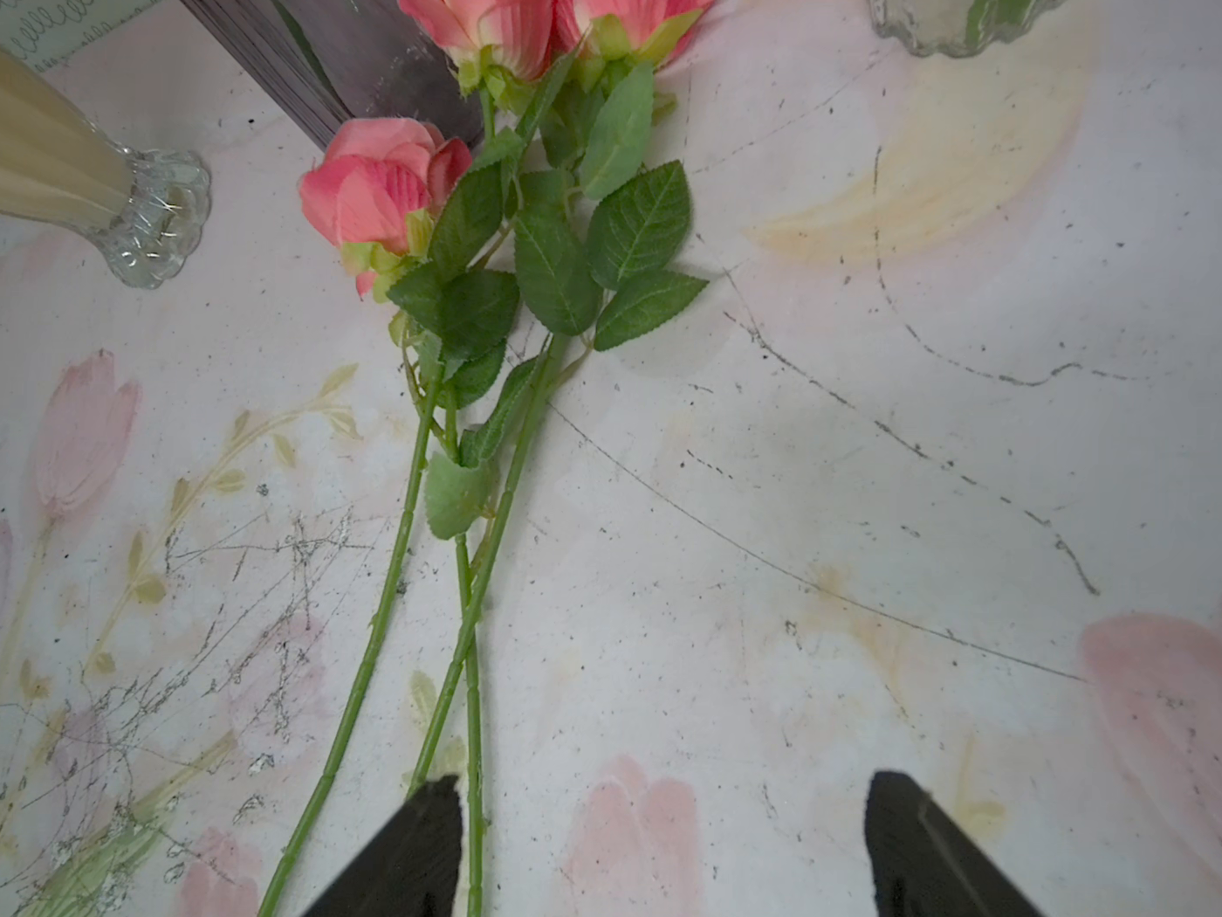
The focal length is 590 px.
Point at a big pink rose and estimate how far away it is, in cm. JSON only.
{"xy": [477, 7], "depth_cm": 22.9}
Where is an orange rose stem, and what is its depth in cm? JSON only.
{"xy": [430, 407], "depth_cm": 26.0}
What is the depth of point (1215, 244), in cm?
18.1
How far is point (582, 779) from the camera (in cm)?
22.4
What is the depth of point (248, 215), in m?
0.371
